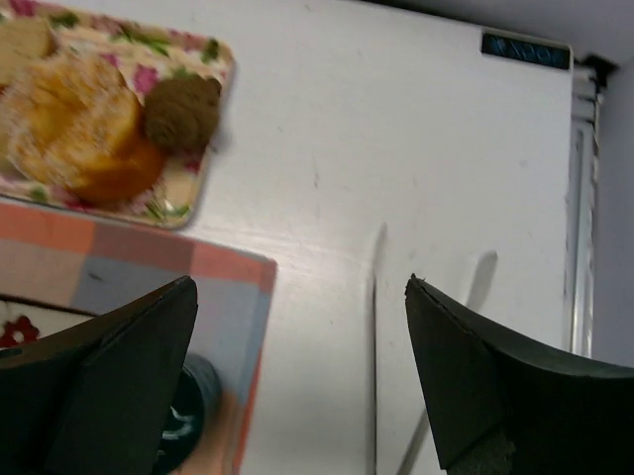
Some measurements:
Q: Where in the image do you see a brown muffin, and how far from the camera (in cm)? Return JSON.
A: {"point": [181, 113], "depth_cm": 34.3}
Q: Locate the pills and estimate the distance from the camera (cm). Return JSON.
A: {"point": null, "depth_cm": null}
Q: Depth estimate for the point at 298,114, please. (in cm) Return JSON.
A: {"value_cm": 42.7}
